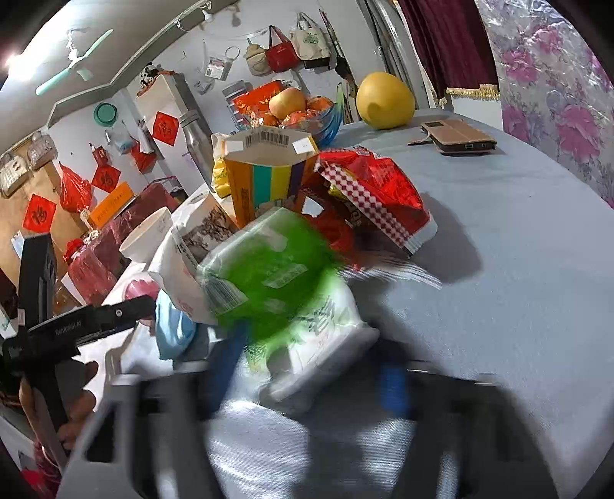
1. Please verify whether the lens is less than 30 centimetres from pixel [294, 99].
No.
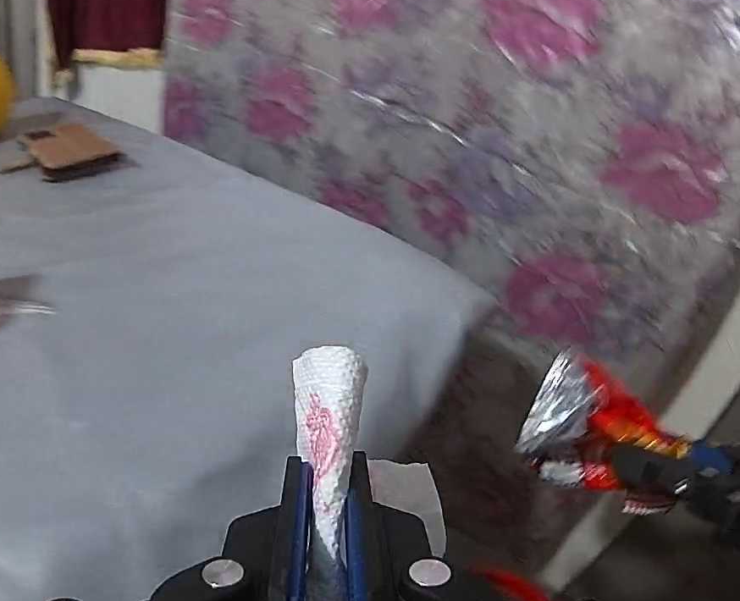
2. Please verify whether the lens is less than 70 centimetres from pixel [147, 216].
Yes.
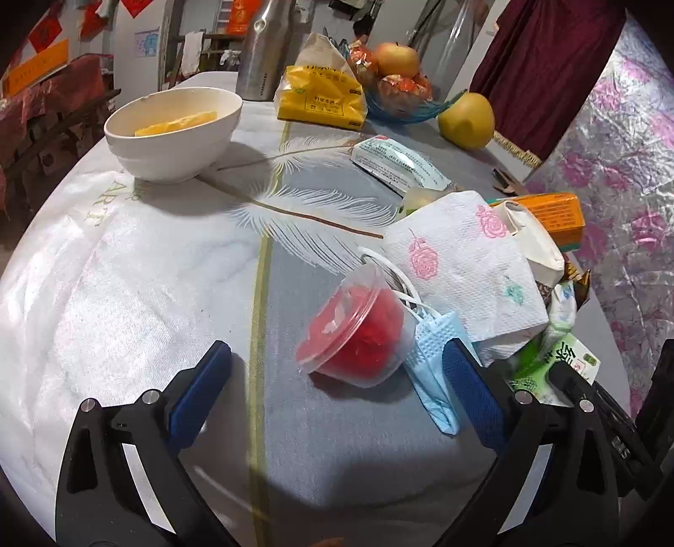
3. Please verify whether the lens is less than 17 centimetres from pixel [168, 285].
Yes.
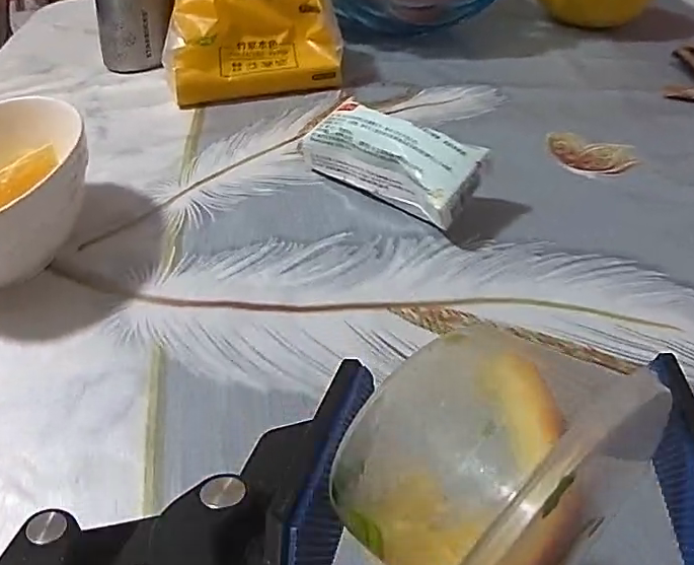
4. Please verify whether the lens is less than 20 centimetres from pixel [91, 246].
No.
